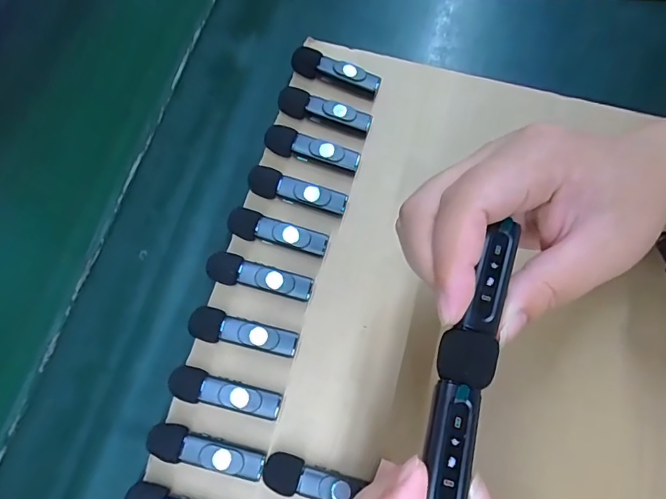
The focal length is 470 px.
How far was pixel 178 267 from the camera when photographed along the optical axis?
11.71 inches

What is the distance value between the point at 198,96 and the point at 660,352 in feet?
1.15

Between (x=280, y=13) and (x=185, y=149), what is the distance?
0.13m

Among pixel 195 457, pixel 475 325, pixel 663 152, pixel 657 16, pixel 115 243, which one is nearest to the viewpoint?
pixel 475 325

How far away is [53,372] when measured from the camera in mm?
291

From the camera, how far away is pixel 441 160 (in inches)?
12.56

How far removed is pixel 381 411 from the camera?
272 mm

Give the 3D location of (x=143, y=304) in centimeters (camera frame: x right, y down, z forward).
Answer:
(-11.8, 3.4, 29.3)

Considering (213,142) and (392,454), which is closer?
(392,454)

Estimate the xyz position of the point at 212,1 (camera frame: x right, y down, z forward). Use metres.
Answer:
(-0.099, -0.203, 0.385)

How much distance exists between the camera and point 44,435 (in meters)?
0.28

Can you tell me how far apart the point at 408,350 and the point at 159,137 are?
0.23 meters

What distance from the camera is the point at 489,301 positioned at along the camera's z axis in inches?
6.66

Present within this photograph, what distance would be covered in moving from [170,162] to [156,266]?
7.6cm

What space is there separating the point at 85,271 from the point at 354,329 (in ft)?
0.61

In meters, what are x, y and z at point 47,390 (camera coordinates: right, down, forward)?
(-0.174, 0.086, 0.287)

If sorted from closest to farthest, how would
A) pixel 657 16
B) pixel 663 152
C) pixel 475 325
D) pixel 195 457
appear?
pixel 475 325
pixel 663 152
pixel 195 457
pixel 657 16

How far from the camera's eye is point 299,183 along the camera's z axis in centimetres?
30.3

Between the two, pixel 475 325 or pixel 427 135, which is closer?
pixel 475 325

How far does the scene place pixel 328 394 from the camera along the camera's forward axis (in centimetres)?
27.6

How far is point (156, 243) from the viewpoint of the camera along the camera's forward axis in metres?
0.30

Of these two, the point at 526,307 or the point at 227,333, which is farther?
the point at 227,333

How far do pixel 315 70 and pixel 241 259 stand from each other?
0.15 metres
